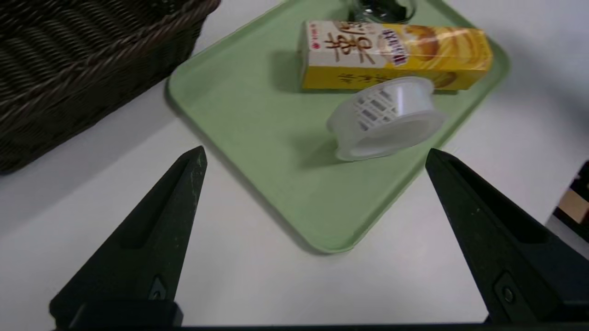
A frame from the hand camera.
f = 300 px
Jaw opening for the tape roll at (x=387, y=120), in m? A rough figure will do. 0.09 metres
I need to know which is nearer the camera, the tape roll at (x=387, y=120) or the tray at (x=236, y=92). the tape roll
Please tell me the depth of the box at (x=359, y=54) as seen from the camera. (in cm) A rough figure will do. 30 centimetres
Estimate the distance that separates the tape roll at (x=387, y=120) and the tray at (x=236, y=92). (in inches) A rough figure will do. 7 inches
